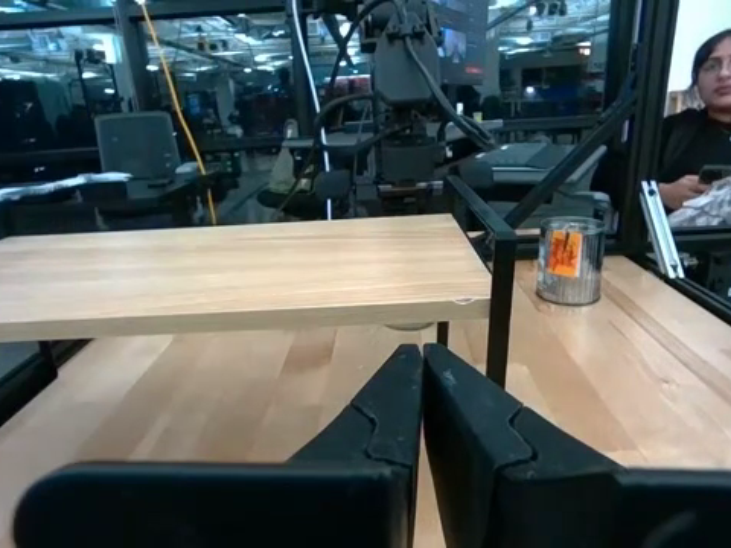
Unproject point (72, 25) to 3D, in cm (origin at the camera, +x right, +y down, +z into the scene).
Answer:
(-182.3, -154.9, 307.1)

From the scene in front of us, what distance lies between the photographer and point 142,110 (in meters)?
3.197

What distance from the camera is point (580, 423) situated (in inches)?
14.87

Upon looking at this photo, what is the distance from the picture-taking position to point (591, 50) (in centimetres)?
313.5

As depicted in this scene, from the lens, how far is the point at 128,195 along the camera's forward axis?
1.935 meters

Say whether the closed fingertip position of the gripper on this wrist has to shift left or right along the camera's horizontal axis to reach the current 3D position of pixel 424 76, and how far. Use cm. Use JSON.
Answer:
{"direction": "right", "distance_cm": 4.2}

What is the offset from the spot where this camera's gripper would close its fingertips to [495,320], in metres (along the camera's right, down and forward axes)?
(0.056, 0.004, 0.144)

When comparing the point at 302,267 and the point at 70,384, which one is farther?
the point at 70,384

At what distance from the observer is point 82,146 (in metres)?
3.251

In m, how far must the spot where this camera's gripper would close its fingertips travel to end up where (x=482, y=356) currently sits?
0.389

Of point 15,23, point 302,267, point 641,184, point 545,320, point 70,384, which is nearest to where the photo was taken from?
point 302,267

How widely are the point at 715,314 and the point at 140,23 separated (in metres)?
3.510

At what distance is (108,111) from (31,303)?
3.457 meters

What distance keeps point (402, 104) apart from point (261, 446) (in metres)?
0.323

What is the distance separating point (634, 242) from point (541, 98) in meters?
2.812

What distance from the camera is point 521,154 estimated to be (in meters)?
1.277

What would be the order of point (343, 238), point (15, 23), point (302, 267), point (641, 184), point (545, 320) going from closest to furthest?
point (302, 267), point (343, 238), point (545, 320), point (641, 184), point (15, 23)

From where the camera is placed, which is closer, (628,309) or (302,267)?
(302,267)

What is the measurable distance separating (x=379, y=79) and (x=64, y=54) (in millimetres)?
3489

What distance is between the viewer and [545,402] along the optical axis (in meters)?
0.406

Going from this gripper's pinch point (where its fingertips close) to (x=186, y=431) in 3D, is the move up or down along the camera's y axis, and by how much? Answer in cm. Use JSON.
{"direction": "down", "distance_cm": 10.8}

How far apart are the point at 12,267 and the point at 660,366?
1.776 feet

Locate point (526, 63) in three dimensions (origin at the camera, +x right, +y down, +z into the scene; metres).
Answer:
(1.032, -1.355, 3.153)

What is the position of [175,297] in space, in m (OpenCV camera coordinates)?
(-0.107, 0.013, 0.279)

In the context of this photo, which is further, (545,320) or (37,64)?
(37,64)

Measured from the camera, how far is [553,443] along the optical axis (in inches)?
2.46

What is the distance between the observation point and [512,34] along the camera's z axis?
3092 millimetres
